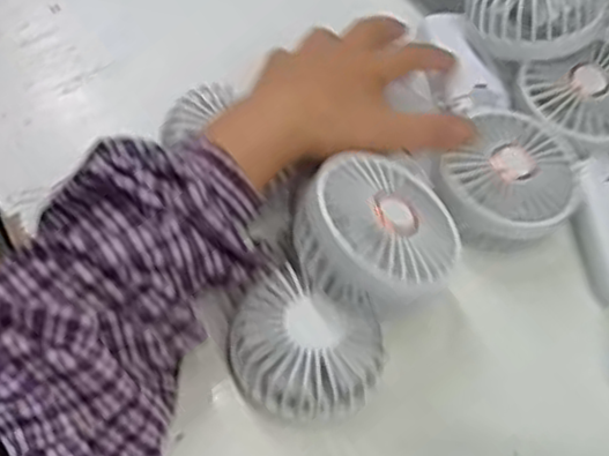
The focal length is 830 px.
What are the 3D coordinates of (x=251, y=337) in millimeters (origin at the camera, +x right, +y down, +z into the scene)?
(-28, 59, 437)

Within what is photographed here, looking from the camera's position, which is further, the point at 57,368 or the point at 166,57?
the point at 166,57

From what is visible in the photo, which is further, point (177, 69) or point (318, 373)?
point (177, 69)

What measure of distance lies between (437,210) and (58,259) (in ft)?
0.66

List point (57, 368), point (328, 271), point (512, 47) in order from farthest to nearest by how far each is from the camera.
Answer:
point (512, 47) > point (328, 271) > point (57, 368)

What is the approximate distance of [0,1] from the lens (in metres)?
0.60

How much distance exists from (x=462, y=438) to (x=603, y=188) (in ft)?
0.60

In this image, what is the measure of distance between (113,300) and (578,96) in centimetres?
33.6

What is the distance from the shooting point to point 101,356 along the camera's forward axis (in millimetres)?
370

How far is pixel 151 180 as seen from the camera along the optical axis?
0.40 metres

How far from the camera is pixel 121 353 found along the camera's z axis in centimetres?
39.3

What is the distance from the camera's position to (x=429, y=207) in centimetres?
45.4

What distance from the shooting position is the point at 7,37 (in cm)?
58.4

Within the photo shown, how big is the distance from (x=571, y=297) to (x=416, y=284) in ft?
0.47

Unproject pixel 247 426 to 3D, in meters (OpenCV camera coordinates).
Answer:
(-0.031, 0.110, 0.452)

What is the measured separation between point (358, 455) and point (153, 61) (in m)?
0.31

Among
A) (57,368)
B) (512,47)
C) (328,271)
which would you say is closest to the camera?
(57,368)

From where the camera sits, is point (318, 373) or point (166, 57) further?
point (166, 57)

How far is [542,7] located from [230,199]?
242mm

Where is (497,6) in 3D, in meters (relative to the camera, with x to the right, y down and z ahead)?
(0.123, -0.141, 0.538)

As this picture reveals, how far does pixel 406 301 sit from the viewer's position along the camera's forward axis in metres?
0.42

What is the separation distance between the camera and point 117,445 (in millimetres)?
394

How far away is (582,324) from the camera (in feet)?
1.64
